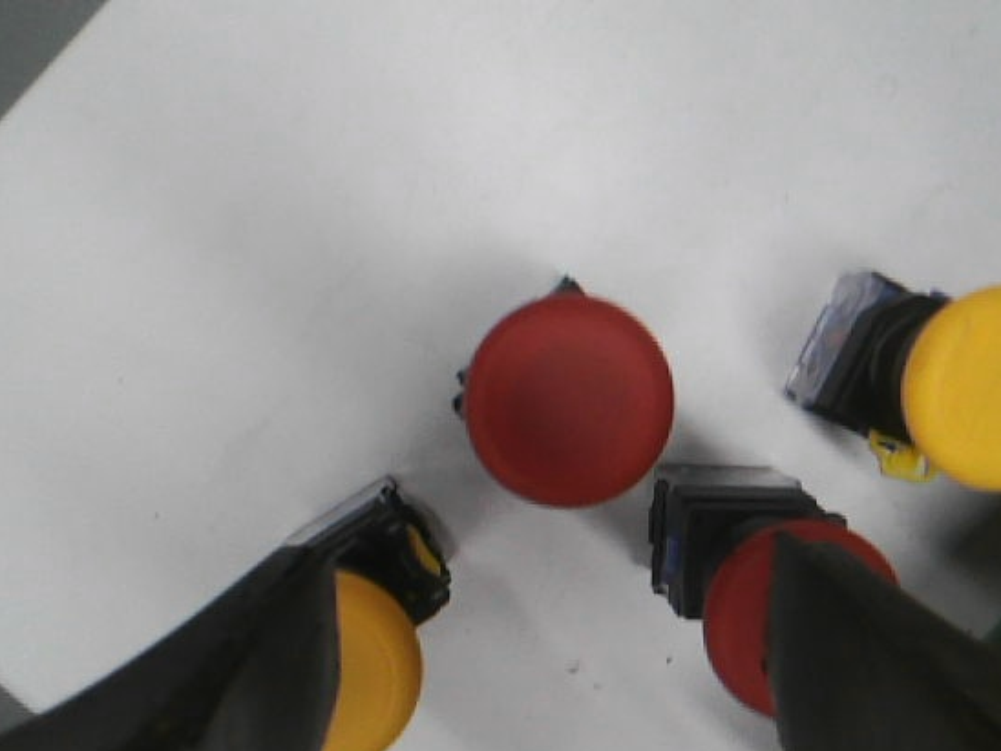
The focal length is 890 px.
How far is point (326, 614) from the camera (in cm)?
11.5
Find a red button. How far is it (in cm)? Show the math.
Location: (568, 391)
Opposite edges: (494, 475), (642, 327)
Apparent size = sqrt((642 - 494)^2 + (475 - 327)^2) = 209 px
Real size: about 3.8 cm
Distance from the camera = focal length * real size / apparent size = 890 * 3.8 / 209 = 16.2 cm
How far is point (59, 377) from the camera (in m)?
0.227
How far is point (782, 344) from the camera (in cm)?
23.8
